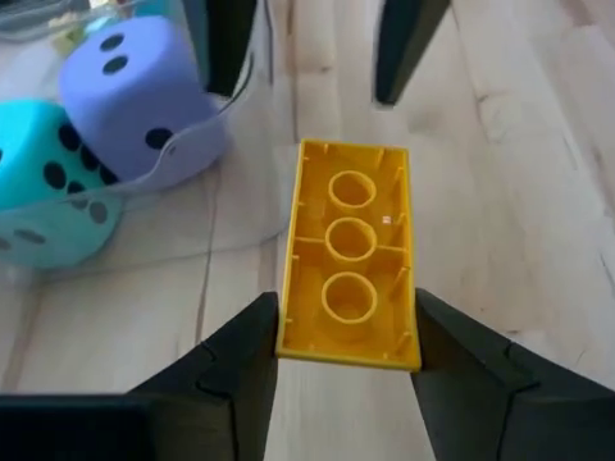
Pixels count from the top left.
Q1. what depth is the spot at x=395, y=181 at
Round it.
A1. Close to 12 cm.

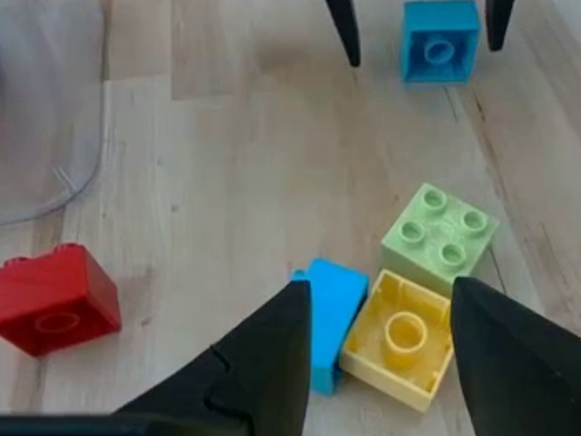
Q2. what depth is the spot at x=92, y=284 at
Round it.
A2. Close to 18 cm.

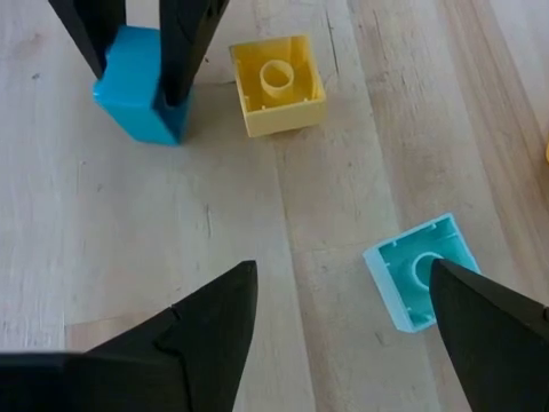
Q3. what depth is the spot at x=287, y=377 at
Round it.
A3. Close to 14 cm.

